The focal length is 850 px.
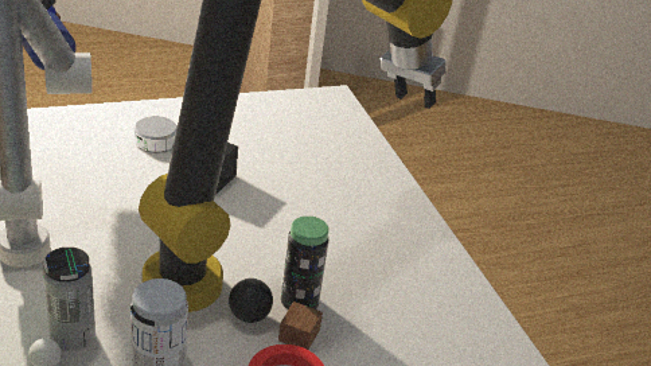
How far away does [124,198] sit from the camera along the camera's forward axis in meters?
1.485

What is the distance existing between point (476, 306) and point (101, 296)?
590 mm

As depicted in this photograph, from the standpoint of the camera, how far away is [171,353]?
1135mm

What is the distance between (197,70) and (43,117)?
68.3 centimetres

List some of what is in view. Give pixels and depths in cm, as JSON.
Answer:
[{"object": "jar", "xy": [304, 261], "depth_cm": 123.5}]

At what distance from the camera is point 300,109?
1.810m

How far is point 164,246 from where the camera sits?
1239 millimetres

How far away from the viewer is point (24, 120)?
4.023 feet

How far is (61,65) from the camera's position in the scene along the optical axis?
49.39 inches

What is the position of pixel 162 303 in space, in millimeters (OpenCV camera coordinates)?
(-215, 158, 1106)

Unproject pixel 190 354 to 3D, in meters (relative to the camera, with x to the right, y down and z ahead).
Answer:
(-0.194, 0.246, 1.205)

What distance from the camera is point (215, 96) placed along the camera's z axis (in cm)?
111.6

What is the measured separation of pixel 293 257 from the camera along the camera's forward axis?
124.0 cm
